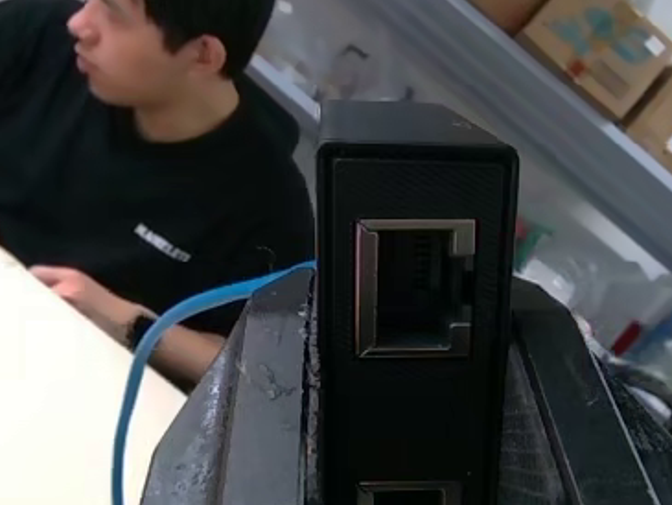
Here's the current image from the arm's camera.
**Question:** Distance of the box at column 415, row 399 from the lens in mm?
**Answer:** approx. 76mm

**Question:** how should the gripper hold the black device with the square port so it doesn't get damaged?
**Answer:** gently by its sides, keeping the port clear

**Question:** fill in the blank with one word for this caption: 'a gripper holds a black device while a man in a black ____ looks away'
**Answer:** t-shirt

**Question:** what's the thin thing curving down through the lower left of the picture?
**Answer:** it's a blue cable.

